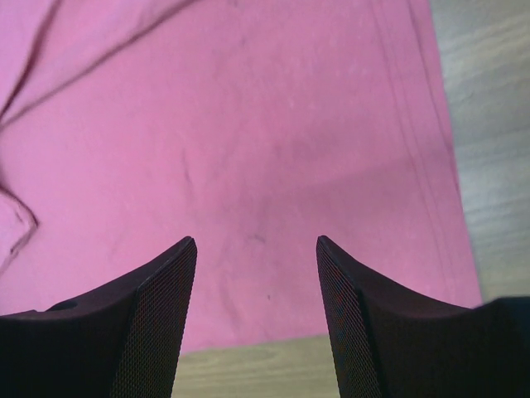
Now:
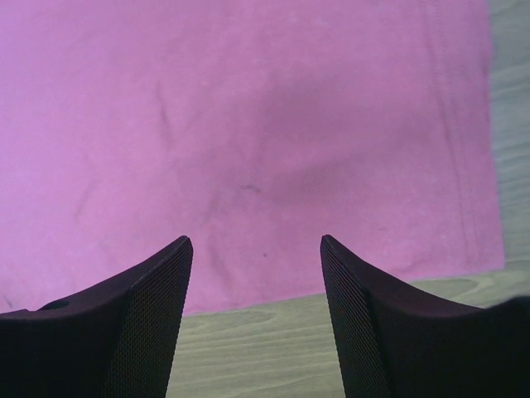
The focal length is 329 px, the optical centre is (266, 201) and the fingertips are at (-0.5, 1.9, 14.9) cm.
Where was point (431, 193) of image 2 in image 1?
[413, 248]
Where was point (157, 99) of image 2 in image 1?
[182, 162]
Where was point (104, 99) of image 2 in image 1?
[141, 162]
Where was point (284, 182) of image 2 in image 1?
[285, 234]
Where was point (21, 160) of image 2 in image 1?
[70, 208]
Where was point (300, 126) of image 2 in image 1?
[298, 186]
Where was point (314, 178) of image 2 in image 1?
[311, 231]
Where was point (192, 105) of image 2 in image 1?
[210, 167]
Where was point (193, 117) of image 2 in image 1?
[210, 177]
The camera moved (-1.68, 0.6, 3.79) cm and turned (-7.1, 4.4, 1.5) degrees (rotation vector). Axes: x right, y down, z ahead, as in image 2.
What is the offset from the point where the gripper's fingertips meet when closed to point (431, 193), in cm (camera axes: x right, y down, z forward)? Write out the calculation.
Same point in image 1: (413, 248)
Lens distortion: small
Without the rotation = (413, 248) rotated by (7.1, -4.4, -1.5) degrees = (383, 203)
Shift in x = 383 − 431 = -48 px
Pixels from centre = 383 − 266 = 117 px
Depth = (focal length × move right − pixels from centre × move ahead) ÷ shift = (329 × (-1.68) − 117 × 3.79) ÷ (-48) = (-552.72 − 443.43) ÷ (-48) = -996.15 ÷ (-48) = 20.8 cm
Right of the camera ≈ 10.6 cm
Down from the camera ≈ -0.5 cm
From the fingertips = (right, down, depth) − fingertips = (10.6, -0.5, 20.8) − (-0.5, 1.9, 14.9) = (11.1, -2.4, 5.9) cm
Between the fingers? no
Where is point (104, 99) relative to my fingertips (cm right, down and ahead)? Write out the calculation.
Same point in image 1: (141, 162)
Lens distortion: small
Without the rotation = (141, 162) rotated by (7.1, -4.4, -1.5) degrees = (106, 122)
Shift in y = 122 − 99 = 23 px
Pixels from centre = 122 − 201 = -79 px
Depth = (focal length × move down − pixels from centre × move ahead) ÷ shift = (329 × 0.6 − (-79) × 3.79) ÷ 23 = (197.4 − (-299.41)) ÷ 23 = 496.81 ÷ 23 = 21.6 cm
Right of the camera ≈ -10.8 cm
Down from the camera ≈ -6.7 cm
From the fingertips = (right, down, depth) − fingertips = (-10.8, -6.7, 21.6) − (-0.5, 1.9, 14.9) = (-10.3, -8.6, 6.7) cm
Between the fingers? no
